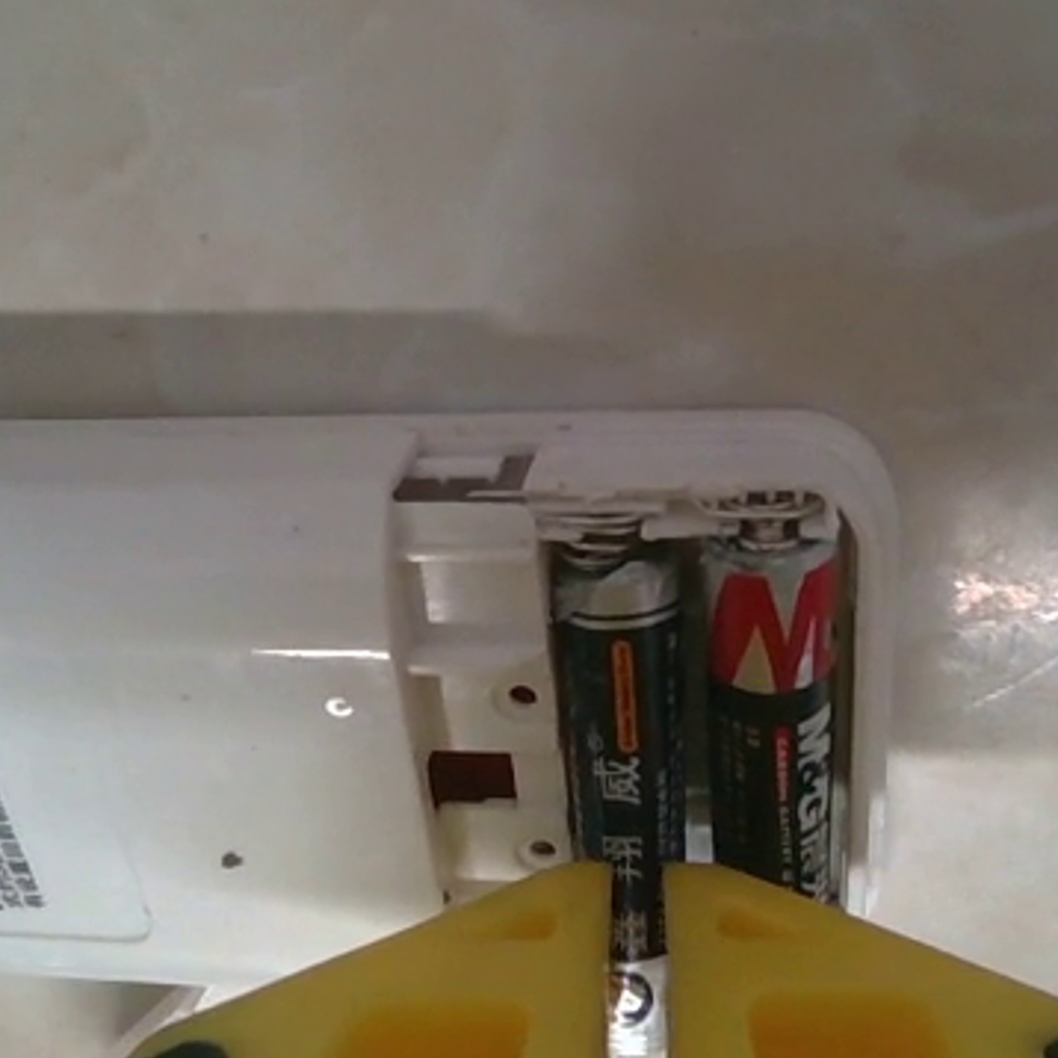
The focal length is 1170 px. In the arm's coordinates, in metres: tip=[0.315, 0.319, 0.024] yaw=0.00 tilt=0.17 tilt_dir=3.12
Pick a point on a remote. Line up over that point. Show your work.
Remote: at (69, 678)
Where the gripper would land: (665, 787)
Error right in the image ≈ -0.043 m
Error up in the image ≈ 0.021 m
Image right, in the arm's axes = (cos(yaw), sin(yaw)) = (cos(0.00), sin(0.00)) = (1.000, 0.000)
Image up, in the arm's axes = (-sin(yaw), cos(yaw)) = (0.000, 1.000)
Move = error right × image right + error up × image up = -0.043 × (1.000, 0.000) + 0.021 × (0.000, 1.000) = (-0.043, 0.021) m
New position = tip + move = (0.315, 0.319) + (-0.043, 0.021) = (0.272, 0.340) m
Length of the move = √((-0.043)² + 0.021²) = 0.048 m
Already lined up (within 0.02 m)? 0.048 ≥ 0.02, so no
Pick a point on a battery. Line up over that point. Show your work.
Battery: at (622, 734)
Where the gripper would land: (665, 787)
Error right in the image ≈ -0.002 m
Error up in the image ≈ 0.017 m
Image right, in the arm's axes = (cos(yaw), sin(yaw)) = (cos(0.00), sin(0.00)) = (1.000, 0.000)
Image up, in the arm's axes = (-sin(yaw), cos(yaw)) = (0.000, 1.000)
Move = error right × image right + error up × image up = -0.002 × (1.000, 0.000) + 0.017 × (0.000, 1.000) = (-0.002, 0.017) m
New position = tip + move = (0.315, 0.319) + (-0.002, 0.017) = (0.313, 0.336) m
Length of the move = √((-0.002)² + 0.017²) = 0.017 m
Already lined up (within 0.02 m)? 0.017 < 0.02, so yes
